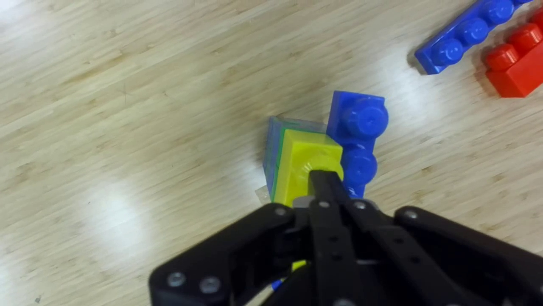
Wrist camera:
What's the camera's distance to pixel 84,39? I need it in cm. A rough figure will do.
About 33 centimetres

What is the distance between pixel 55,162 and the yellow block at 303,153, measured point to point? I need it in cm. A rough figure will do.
About 31 centimetres

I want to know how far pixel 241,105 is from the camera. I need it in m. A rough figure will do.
About 0.35 metres

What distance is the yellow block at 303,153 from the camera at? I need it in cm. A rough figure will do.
About 19 centimetres

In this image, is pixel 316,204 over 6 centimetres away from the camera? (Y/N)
Y

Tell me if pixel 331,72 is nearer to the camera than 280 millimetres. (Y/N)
N

